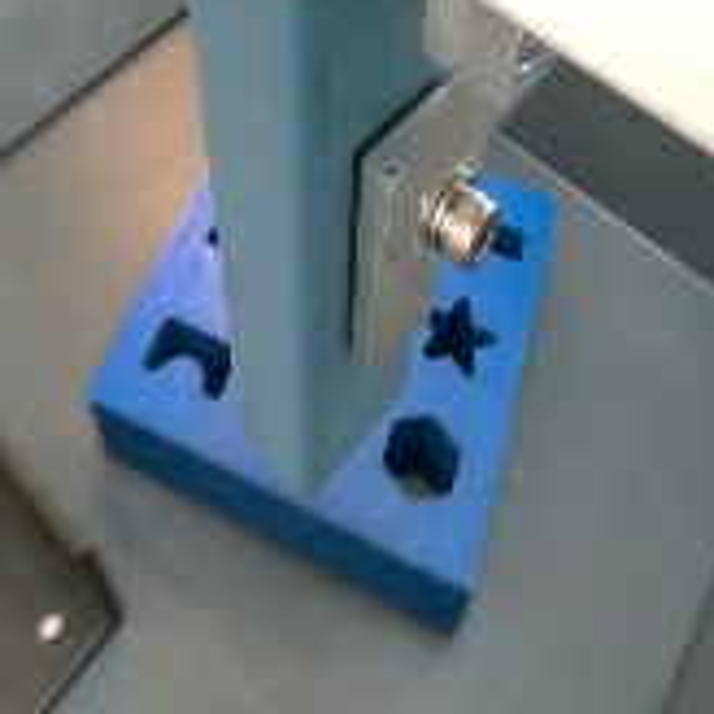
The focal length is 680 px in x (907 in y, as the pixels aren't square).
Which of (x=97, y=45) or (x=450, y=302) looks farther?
(x=97, y=45)

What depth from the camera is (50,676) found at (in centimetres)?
34.6

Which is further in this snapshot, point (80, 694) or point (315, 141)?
point (80, 694)

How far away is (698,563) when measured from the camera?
418mm

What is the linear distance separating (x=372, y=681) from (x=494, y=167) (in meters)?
0.33

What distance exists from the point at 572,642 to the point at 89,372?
0.33 metres

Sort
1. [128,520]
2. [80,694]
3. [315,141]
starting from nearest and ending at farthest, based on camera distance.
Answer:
1. [315,141]
2. [80,694]
3. [128,520]

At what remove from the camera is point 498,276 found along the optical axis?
44.1cm

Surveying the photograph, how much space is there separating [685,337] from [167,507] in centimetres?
36.7

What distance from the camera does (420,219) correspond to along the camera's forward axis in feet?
0.39

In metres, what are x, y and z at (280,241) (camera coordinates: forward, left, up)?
(0.122, 0.014, 0.015)

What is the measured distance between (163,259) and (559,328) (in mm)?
275

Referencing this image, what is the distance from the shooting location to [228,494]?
15.10 inches

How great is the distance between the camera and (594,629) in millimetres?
393

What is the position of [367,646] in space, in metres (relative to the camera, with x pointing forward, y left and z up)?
(0.376, -0.006, -0.122)

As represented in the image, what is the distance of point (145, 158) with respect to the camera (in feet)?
1.76

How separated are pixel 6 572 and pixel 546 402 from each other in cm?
34.6

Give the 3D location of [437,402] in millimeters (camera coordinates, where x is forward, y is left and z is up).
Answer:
(394, -45, -20)

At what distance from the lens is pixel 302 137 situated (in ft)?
0.35

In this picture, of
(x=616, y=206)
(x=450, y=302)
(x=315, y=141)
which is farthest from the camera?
(x=616, y=206)

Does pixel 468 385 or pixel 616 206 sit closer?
pixel 468 385

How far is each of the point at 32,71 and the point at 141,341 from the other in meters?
0.26

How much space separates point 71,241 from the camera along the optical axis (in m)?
0.49
